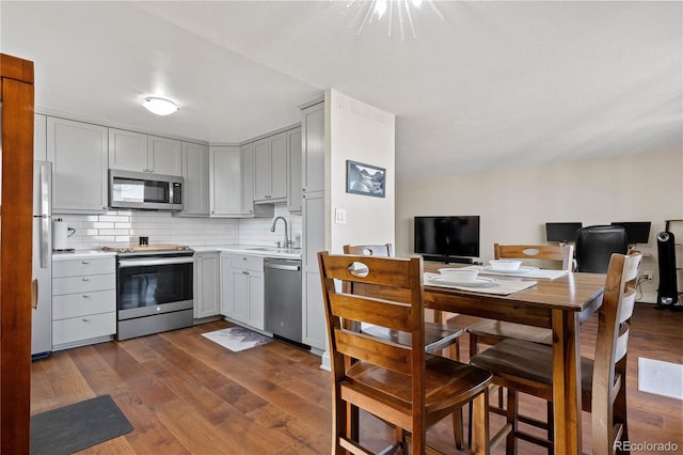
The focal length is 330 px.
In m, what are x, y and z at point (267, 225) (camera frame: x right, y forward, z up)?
(-1.01, 4.46, 0.02)

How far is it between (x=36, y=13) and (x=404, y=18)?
205 centimetres

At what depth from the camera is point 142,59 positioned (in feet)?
7.50

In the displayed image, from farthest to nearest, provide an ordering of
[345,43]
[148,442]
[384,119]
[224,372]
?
1. [384,119]
2. [224,372]
3. [345,43]
4. [148,442]

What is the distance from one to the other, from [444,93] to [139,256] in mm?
3401

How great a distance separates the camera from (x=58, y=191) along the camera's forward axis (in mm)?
3289

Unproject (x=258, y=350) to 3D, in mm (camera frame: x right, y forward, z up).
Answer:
(-768, 3053, -1144)

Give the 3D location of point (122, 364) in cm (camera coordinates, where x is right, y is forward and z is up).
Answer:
(-182, 272, -114)

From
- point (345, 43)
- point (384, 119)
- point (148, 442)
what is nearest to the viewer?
point (148, 442)

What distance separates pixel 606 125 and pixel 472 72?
7.50ft

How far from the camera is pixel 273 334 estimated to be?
11.2ft

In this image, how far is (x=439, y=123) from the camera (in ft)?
11.9

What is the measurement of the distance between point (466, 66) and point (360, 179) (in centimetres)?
120

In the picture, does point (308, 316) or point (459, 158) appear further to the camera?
point (459, 158)

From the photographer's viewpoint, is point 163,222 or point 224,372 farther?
point 163,222

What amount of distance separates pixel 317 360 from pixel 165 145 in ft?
10.2

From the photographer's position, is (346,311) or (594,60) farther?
(594,60)

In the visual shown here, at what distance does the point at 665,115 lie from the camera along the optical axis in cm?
340

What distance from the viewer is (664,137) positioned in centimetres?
409

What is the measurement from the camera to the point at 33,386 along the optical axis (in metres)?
2.35

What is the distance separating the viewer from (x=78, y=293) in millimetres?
3100

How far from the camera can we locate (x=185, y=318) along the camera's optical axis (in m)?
3.73

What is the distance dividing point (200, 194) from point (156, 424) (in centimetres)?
294
